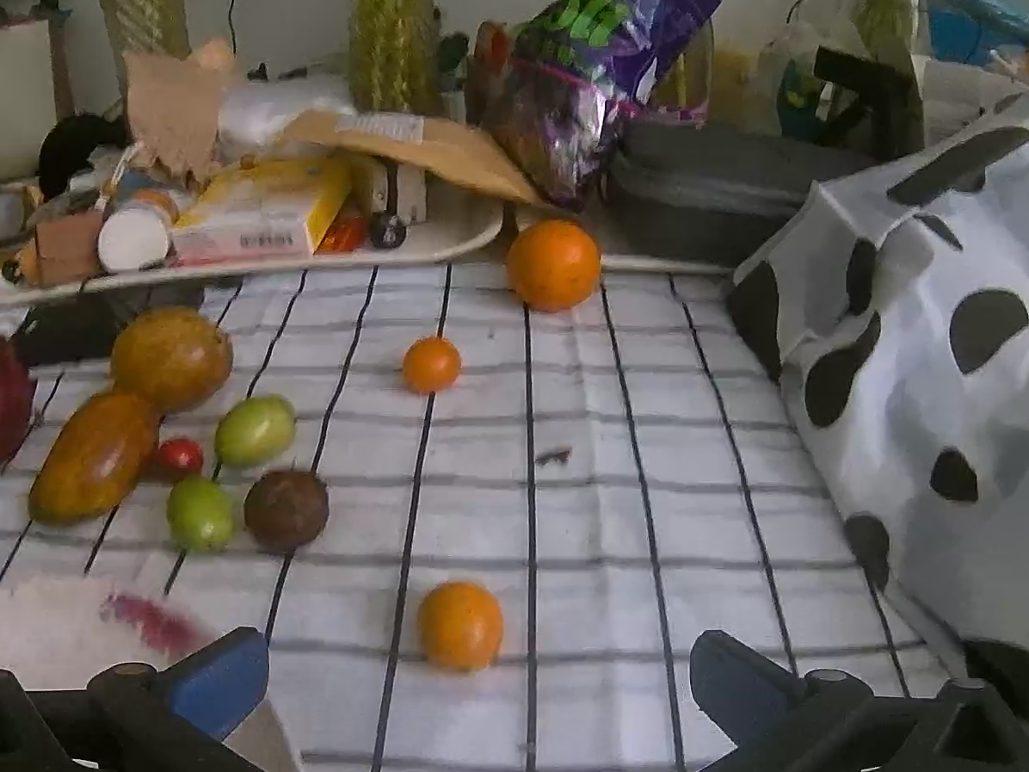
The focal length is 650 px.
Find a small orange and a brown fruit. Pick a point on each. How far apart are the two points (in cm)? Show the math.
Small orange: pixel (462, 623), depth ≈ 19.8 cm
Brown fruit: pixel (287, 510), depth ≈ 23.5 cm
Difference in the image plane ≈ 7.5 cm
Depth difference = 23.5 - 19.8 = 3.7 cm
Distance = √(difference in the image plane² + depth difference²) = √(7.5² + 3.7²) = 8.4 cm
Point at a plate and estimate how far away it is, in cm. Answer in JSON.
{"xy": [16, 639], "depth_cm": 18.8}
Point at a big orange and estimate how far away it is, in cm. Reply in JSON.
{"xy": [555, 266], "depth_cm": 32.9}
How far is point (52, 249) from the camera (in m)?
0.37
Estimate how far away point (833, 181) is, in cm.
28.9
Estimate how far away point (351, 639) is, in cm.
21.5
